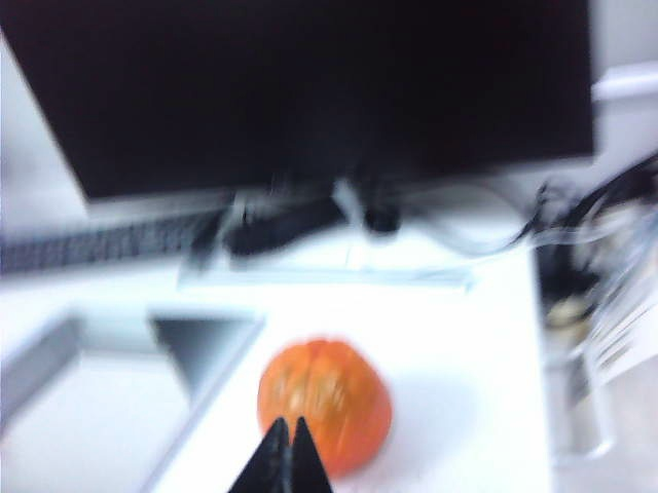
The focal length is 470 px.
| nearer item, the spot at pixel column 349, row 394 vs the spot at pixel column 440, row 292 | the spot at pixel column 349, row 394 |
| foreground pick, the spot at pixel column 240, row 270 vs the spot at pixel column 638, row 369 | the spot at pixel column 638, row 369 |
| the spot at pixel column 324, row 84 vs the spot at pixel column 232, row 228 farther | the spot at pixel column 232, row 228 |
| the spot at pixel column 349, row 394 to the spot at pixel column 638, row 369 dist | 9.9 in |
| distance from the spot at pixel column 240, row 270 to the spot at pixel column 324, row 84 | 8.9 in |
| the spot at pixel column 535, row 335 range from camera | 12.9 in |
